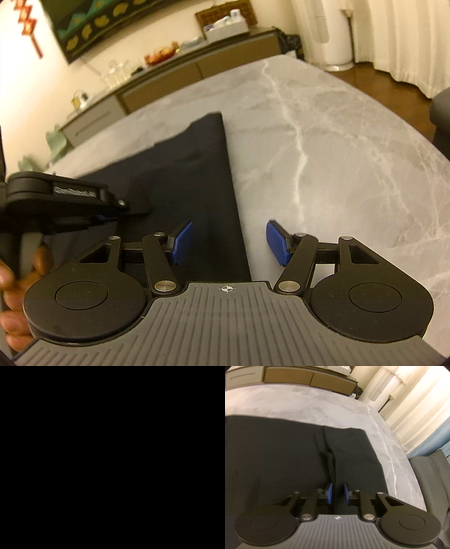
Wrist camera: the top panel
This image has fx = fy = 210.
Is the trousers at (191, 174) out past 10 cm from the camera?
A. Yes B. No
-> A
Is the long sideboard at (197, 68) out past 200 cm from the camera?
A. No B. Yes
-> A
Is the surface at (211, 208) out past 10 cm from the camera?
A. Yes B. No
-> A
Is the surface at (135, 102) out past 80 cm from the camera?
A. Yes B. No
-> A
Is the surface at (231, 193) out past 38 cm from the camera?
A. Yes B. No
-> B
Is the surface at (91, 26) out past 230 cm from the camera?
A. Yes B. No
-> B
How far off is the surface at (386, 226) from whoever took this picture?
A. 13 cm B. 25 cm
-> A
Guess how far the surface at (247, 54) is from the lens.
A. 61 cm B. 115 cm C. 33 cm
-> B
